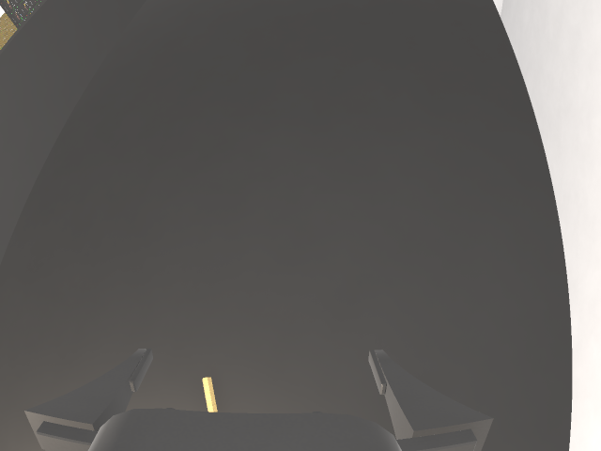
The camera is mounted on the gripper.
estimated 3D distance, the surface at (536,244) to the surface at (164,119) - 51 cm
the surface at (535,195) distance to camera - 38 cm
the surface at (476,242) distance from viewpoint - 37 cm
which nearer the surface at (340,281) or the surface at (164,119) - the surface at (340,281)
camera depth of the surface at (536,244) - 35 cm
